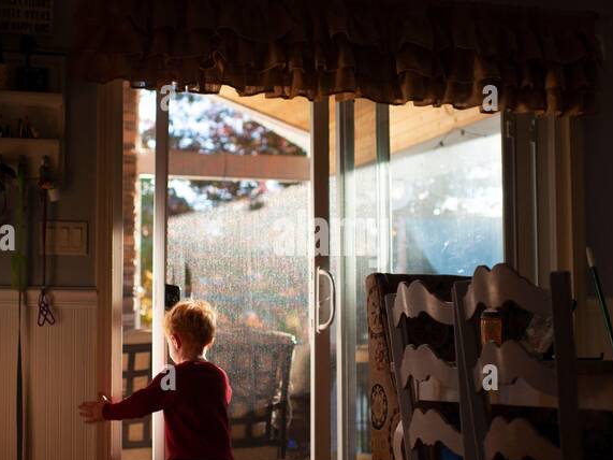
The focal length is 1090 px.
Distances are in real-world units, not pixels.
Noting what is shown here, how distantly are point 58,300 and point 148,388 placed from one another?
48 centimetres

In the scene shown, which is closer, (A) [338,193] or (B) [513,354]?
(B) [513,354]

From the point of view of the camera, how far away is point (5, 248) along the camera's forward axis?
3.92m

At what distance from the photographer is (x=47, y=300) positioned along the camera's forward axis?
3.93 m

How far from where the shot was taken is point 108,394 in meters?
3.96

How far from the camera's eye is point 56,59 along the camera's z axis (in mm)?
4042

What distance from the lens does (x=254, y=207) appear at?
4.36 m

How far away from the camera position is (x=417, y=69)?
427cm

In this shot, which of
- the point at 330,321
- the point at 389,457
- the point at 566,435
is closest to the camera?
the point at 566,435

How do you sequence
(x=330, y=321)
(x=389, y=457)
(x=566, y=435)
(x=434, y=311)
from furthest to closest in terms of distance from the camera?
(x=330, y=321) > (x=389, y=457) > (x=434, y=311) > (x=566, y=435)

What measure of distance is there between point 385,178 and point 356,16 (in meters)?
0.67

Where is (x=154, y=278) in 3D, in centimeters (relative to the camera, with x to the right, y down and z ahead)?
(-59, 19, 420)

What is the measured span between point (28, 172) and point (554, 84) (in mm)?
2127

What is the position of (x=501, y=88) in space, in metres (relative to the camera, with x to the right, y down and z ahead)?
(0.79, -0.57, 4.44)

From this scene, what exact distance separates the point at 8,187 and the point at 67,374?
2.32 feet

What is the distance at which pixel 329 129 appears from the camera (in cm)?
446

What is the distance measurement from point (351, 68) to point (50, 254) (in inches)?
52.4

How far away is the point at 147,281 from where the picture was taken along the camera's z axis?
716 cm

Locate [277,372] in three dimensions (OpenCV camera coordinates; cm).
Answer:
(-12, 57, 431)

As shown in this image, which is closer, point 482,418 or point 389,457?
point 482,418

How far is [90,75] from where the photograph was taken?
3.97 metres

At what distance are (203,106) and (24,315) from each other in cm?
109
